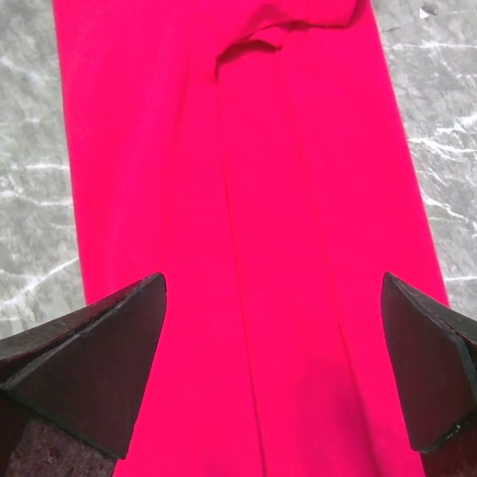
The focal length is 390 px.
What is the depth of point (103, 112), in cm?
29.3
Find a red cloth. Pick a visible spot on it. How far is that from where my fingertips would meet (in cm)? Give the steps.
Where the fingertips would meet: pixel (271, 285), depth: about 14.9 cm
Red cloth: pixel (240, 161), depth: about 29.2 cm
Forward = object depth - fingertip depth = 29.2 - 14.9 = 14.3 cm
Right of the fingertips: about -2.8 cm
Down from the fingertips: about -7.4 cm
Straight-line distance = sqrt(forward^2 + right^2 + down^2) = sqrt(14.3^2 + (-2.8)^2 + (-7.4)^2) = 16.3 cm
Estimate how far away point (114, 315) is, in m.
0.106
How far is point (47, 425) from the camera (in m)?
0.077
